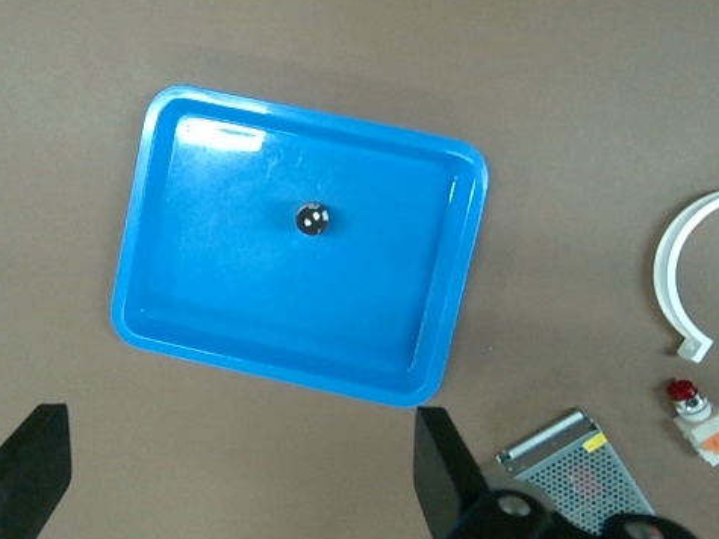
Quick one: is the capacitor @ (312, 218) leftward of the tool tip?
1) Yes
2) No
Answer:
2
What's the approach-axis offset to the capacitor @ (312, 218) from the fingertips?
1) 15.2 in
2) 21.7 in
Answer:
1
